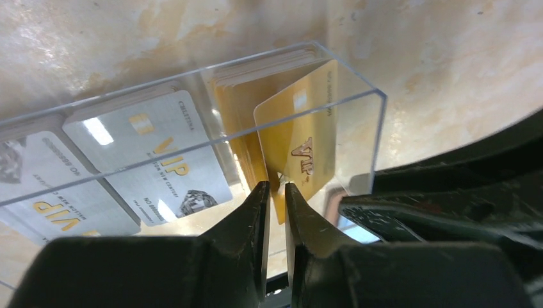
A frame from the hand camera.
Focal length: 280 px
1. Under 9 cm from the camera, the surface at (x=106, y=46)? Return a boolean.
False
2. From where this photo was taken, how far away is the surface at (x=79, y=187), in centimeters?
15.1
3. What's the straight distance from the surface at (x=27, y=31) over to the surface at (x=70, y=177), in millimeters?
72
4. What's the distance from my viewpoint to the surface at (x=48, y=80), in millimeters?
127
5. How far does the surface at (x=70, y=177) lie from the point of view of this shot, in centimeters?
14.6
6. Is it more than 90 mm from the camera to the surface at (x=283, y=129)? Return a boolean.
True
